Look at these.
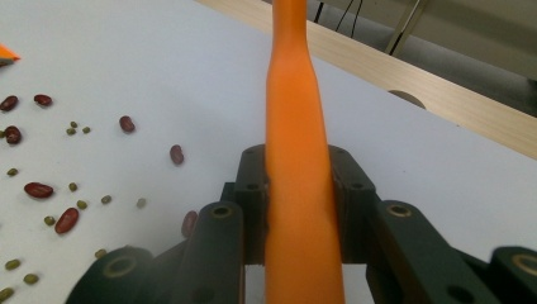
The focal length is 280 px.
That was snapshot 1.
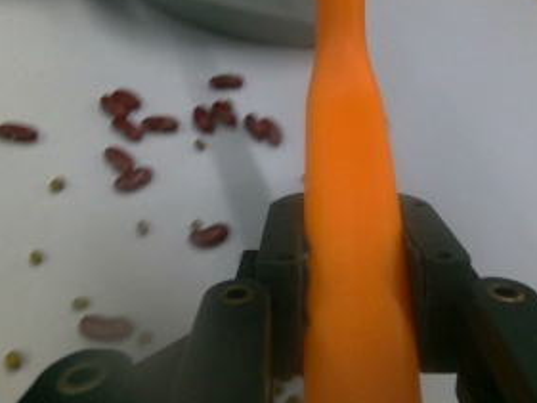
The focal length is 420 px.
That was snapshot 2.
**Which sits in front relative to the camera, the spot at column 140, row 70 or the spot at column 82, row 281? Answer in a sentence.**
It looks like the spot at column 82, row 281 is nearer.

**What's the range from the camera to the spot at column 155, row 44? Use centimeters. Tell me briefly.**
About 23.4 centimeters.

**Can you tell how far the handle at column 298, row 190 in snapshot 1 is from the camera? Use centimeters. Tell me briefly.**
About 8.0 centimeters.

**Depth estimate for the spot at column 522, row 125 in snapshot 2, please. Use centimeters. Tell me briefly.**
Close to 23.3 centimeters.

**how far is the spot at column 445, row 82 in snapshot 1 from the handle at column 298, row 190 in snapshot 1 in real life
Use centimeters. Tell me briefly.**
roughly 32.4 centimeters

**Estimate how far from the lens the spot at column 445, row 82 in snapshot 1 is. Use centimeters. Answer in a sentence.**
I'd say 31.9 centimeters.

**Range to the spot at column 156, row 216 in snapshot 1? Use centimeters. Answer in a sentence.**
That's 16.4 centimeters.

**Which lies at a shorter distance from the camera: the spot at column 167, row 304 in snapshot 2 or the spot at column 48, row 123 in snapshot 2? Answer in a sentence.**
The spot at column 167, row 304 in snapshot 2 is the nearer one.

